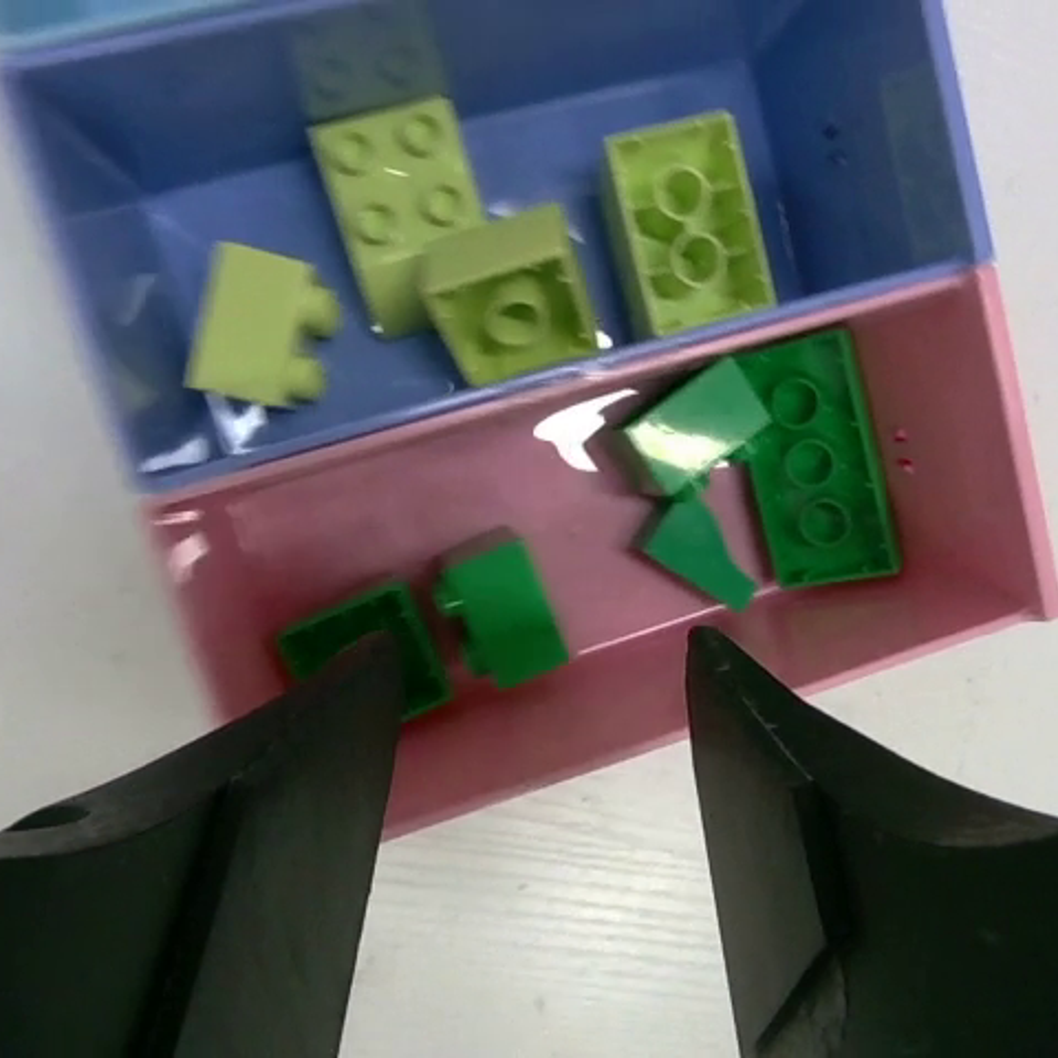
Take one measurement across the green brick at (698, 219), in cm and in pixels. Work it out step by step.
Actual size ≈ 3.5 cm
Edges: (614, 241), (755, 206)
Apparent size = √((755 − 614)² + (241 − 206)²) = 145 px
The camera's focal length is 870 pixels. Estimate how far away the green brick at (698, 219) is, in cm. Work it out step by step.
Depth = focal length × actual size ÷ apparent size = 870 × 3.5 ÷ 145 = 21.0 cm
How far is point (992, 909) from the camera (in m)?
0.047
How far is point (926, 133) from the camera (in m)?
0.171
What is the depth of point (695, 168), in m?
0.208
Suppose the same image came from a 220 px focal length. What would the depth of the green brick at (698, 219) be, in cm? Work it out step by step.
Depth = focal length × actual size ÷ apparent size = 220 × 3.5 ÷ 145 = 5.3 cm
